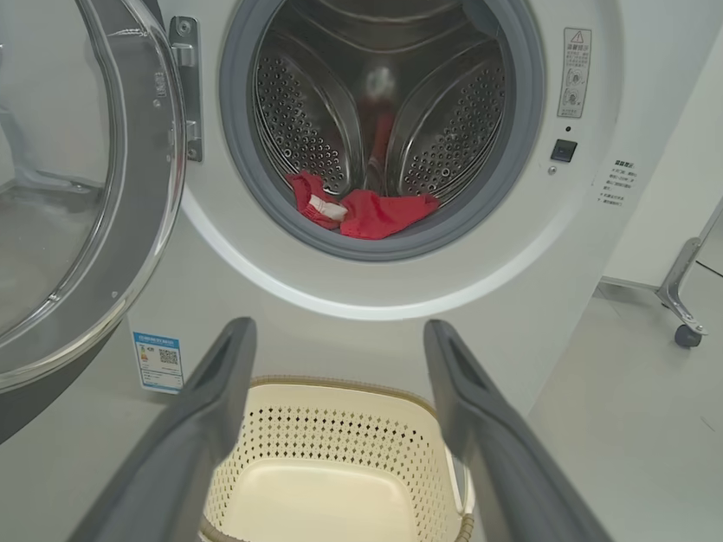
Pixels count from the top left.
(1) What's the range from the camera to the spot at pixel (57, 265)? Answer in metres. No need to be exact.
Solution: 0.32 m
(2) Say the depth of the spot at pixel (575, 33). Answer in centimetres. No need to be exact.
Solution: 40 cm
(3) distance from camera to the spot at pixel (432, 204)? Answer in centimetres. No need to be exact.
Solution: 52 cm
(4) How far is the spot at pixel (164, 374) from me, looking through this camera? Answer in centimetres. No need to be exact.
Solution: 59 cm
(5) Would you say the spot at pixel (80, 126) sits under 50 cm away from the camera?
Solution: yes
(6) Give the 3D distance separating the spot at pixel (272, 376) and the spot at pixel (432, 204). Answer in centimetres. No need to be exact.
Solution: 30 cm
